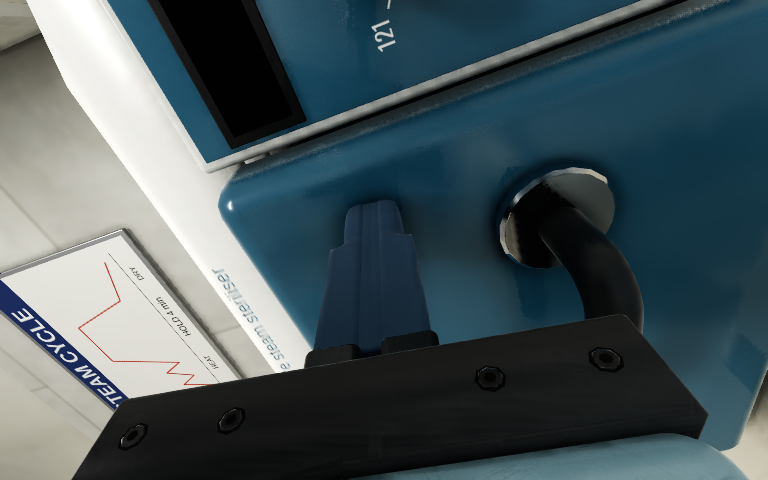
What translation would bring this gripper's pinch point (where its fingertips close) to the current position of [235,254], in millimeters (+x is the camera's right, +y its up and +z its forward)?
(-90, -12, 77)

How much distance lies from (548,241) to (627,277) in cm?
3.1

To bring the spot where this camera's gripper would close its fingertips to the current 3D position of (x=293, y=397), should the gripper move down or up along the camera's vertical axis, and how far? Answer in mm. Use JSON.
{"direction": "down", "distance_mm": 30}

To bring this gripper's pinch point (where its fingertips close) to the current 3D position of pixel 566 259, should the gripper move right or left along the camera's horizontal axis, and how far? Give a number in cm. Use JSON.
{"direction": "right", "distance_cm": 6.7}

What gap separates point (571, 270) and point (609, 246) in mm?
14

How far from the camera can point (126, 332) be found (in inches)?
32.49

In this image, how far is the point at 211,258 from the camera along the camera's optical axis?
231 millimetres

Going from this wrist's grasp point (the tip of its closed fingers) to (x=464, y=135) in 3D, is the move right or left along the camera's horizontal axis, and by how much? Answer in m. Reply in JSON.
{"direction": "right", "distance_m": 0.032}

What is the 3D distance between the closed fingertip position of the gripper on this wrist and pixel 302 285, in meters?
0.045

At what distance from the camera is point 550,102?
0.436 ft

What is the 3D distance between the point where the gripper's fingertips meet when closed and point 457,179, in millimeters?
38

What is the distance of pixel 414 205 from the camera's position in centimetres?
15.1

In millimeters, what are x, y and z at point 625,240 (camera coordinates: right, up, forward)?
(109, 0, 169)

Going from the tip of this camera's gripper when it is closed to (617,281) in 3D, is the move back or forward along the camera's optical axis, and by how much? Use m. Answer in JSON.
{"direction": "back", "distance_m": 0.036}

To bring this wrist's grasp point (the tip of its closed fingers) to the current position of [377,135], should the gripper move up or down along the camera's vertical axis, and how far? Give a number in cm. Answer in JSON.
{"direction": "up", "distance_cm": 3.6}

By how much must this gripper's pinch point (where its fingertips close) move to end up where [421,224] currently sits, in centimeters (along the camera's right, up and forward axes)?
(1.8, 0.3, 0.3)

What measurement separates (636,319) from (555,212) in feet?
0.152

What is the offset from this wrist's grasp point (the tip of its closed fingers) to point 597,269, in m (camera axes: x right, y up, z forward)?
(0.071, -0.013, -0.033)

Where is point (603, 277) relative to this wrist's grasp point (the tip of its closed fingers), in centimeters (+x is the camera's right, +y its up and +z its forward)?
(7.3, -1.5, -3.5)

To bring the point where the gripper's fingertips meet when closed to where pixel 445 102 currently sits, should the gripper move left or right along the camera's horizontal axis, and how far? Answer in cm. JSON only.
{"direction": "right", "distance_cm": 2.6}
